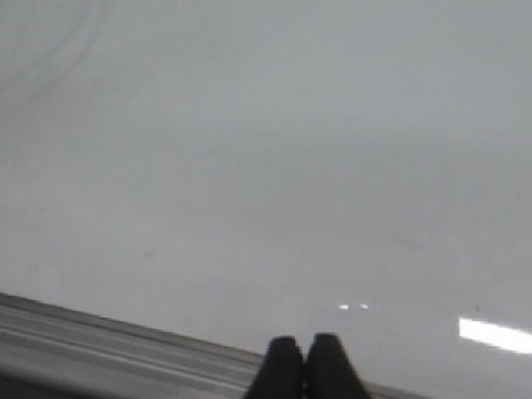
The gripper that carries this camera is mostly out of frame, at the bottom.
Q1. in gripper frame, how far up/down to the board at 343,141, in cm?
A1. up by 3 cm

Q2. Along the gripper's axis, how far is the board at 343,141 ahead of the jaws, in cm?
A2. 7 cm

